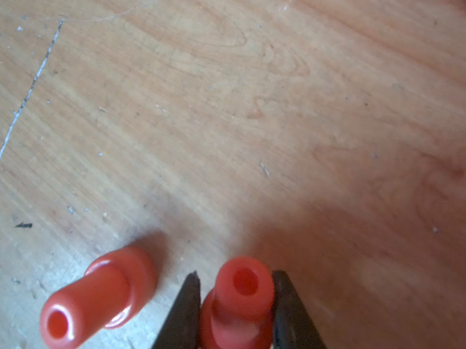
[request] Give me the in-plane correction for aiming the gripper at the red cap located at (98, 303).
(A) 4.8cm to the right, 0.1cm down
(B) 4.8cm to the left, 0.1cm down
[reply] B
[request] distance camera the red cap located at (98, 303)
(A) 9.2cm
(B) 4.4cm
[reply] A
